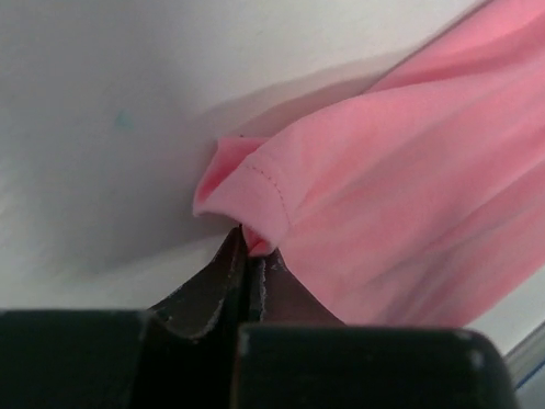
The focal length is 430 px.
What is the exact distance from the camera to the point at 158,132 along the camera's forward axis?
0.125 m

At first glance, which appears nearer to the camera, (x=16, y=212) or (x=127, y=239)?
(x=16, y=212)

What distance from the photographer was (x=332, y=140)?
14.9cm

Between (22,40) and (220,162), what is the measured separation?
63mm

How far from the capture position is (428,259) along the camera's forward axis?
8.68 inches

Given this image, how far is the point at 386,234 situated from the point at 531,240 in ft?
0.429

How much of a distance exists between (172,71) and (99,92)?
0.80 inches

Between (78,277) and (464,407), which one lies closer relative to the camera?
(464,407)

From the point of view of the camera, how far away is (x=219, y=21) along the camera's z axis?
0.117m

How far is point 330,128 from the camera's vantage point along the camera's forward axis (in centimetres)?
14.6

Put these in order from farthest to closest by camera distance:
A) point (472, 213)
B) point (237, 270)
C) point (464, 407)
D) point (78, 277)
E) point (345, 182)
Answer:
point (472, 213) → point (345, 182) → point (78, 277) → point (237, 270) → point (464, 407)

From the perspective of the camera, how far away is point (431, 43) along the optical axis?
157 mm

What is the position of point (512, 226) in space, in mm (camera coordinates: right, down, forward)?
(137, 12, 243)

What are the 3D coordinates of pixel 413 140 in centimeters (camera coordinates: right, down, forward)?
(5.7, -2.6, 17.2)

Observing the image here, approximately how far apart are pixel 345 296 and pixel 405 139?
3.09 inches

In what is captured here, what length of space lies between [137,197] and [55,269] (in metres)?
0.033

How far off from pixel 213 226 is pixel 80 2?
8.0 centimetres

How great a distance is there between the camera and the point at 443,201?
0.198 m

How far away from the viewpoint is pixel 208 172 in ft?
0.453

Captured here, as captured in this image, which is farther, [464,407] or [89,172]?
[89,172]

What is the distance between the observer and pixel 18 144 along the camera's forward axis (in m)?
0.108

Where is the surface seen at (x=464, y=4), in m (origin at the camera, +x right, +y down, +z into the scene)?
(0.071, -0.074, 0.156)

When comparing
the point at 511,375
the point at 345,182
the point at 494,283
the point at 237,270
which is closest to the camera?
the point at 237,270
